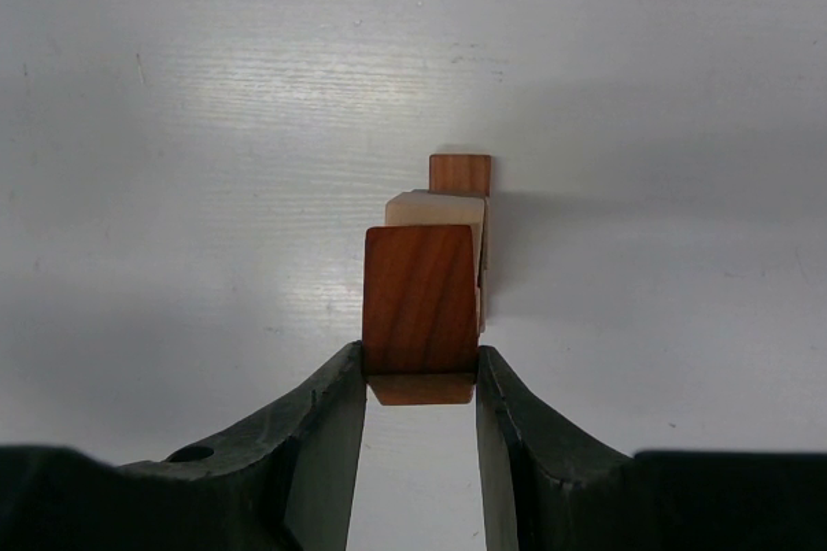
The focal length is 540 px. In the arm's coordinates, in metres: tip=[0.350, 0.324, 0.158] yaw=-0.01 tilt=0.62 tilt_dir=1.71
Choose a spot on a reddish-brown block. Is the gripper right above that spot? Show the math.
Reddish-brown block: pixel (418, 302)
Spot straight below the gripper: (421, 358)
Error right in the picture ≈ 0.001 m
Error up in the picture ≈ 0.017 m
Picture right, in the arm's axes = (cos(yaw), sin(yaw)) = (cos(-0.01), sin(-0.01)) = (1.000, -0.010)
Picture up, in the arm's axes = (-sin(yaw), cos(yaw)) = (0.010, 1.000)
Move = error right × picture right + error up × picture up = 0.001 × (1.000, -0.010) + 0.017 × (0.010, 1.000) = (0.001, 0.017) m
Goal = tip + move = (0.350, 0.324) + (0.001, 0.017) = (0.351, 0.341) m
Distance to move = √(0.001² + 0.017²) = 0.017 m
Lined up (within 0.02 m)? 0.017 < 0.02, so yes
